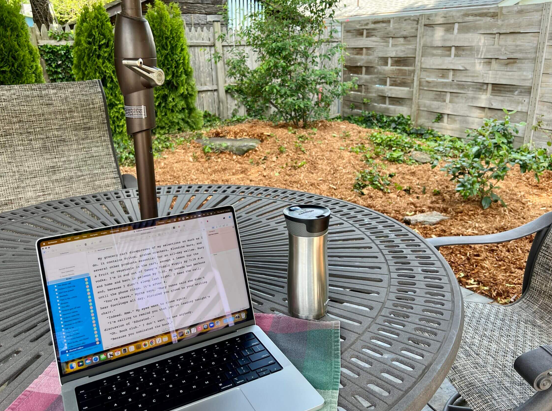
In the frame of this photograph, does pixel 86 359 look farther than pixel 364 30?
No

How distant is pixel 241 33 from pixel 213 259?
527 cm

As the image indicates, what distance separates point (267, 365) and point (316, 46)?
5.36 meters

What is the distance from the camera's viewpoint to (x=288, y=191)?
5.51ft

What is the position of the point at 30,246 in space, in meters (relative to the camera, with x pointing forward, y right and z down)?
(1.22, -0.70, 0.12)

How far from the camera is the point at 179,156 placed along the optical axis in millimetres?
4815

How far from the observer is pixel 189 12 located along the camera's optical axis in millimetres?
8102

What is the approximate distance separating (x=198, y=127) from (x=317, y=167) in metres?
2.50

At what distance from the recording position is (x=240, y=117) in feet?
22.0

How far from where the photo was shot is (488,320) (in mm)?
1464

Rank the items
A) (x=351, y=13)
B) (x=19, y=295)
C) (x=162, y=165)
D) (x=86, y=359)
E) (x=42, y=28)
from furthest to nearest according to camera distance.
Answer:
1. (x=351, y=13)
2. (x=42, y=28)
3. (x=162, y=165)
4. (x=19, y=295)
5. (x=86, y=359)

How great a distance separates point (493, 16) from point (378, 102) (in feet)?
6.14

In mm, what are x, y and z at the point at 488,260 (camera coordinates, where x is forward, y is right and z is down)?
(2670, 1297, 334)

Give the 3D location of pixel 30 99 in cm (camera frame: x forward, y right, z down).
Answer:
(223, -127, -55)

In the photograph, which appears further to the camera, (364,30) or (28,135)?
(364,30)

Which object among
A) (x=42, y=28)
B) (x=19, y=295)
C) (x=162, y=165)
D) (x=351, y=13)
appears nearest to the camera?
(x=19, y=295)

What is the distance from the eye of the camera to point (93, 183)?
7.55 ft

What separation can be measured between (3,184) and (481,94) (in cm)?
505

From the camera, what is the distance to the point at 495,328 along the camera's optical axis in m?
1.42

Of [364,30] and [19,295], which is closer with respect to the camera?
[19,295]

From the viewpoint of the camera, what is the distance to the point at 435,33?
553cm

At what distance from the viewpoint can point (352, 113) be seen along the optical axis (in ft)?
22.5

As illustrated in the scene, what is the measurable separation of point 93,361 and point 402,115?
596 centimetres
